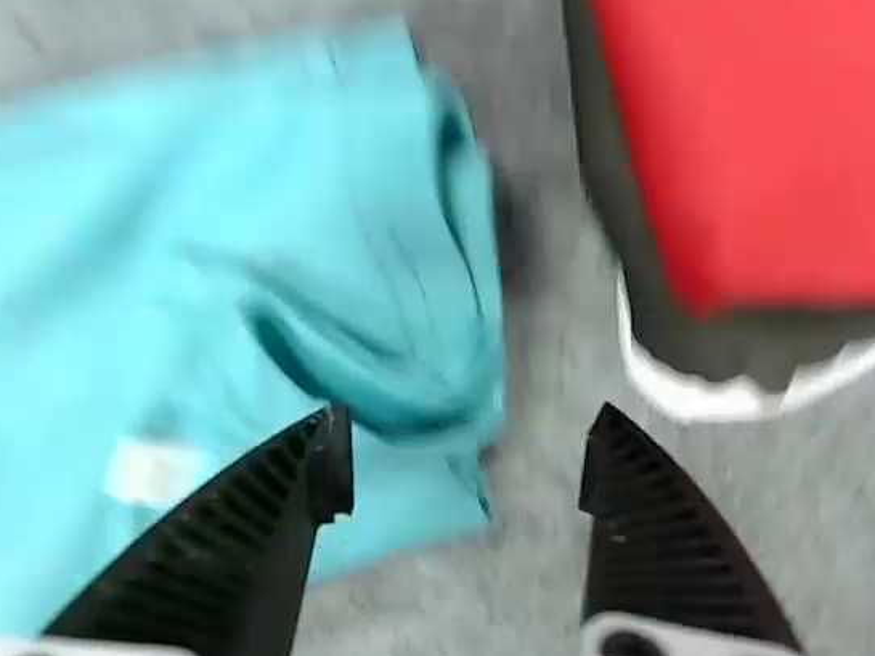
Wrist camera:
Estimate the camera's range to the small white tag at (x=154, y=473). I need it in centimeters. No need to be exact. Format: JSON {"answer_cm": 21}
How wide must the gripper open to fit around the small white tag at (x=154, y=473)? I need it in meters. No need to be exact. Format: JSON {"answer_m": 0.02}
